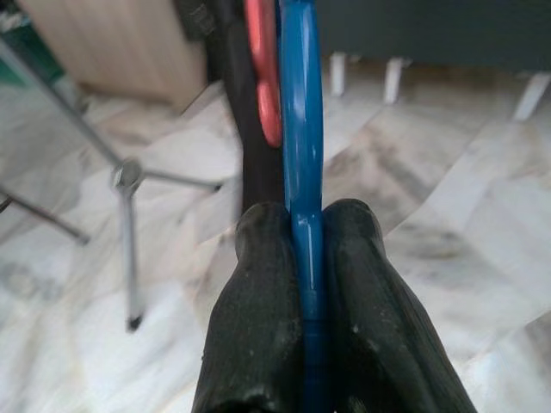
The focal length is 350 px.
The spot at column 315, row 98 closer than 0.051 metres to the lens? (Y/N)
N

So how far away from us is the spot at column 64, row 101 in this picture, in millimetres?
577 millimetres

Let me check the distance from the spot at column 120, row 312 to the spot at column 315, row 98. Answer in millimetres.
892 millimetres

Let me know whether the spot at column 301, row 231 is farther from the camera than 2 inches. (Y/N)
Y

